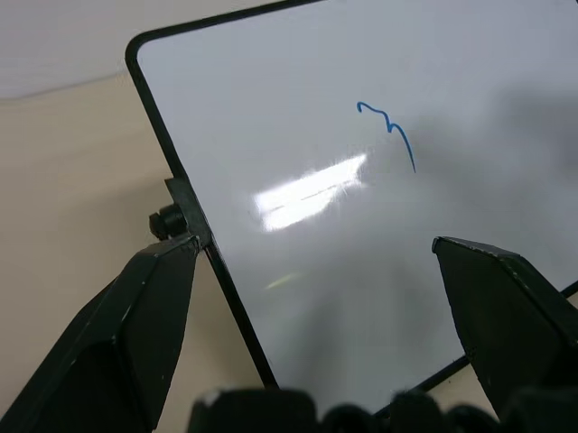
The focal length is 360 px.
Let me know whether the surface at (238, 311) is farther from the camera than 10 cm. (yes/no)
Yes

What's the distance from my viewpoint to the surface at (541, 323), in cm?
~6.4 cm

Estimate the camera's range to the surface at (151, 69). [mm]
~159 mm

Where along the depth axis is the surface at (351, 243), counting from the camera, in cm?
~16.3 cm

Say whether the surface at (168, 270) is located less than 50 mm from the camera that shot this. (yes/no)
No

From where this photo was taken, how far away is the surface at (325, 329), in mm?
~152 mm

